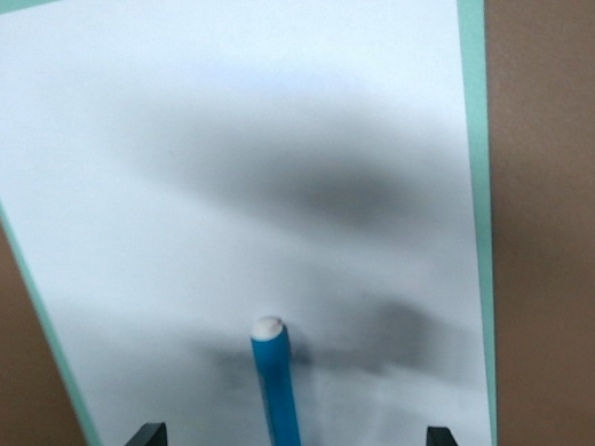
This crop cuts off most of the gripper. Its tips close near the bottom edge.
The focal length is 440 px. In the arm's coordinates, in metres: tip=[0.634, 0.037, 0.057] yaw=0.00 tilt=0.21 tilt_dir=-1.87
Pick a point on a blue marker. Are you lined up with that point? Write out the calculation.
Blue marker: at (270, 340)
Going straight down, the gripper lands at: (314, 361)
Gap right in the image ≈ -0.019 m
Gap up in the image ≈ 0.017 m
Image right, in the arm's axes = (cos(yaw), sin(yaw)) = (cos(0.00), sin(0.00)) = (1.000, 0.000)
Image up, in the arm's axes = (-sin(yaw), cos(yaw)) = (0.000, 1.000)
Move = gap right · image right + gap up · image up = -0.019 · (1.000, 0.000) + 0.017 · (0.000, 1.000) = (-0.019, 0.017) m
New position = tip + move = (0.634, 0.037) + (-0.019, 0.017) = (0.615, 0.054) m
Length of the move = √((-0.019)² + 0.017²) = 0.025 m
Lined up (within 0.02 m)? 0.025 ≥ 0.02, so no
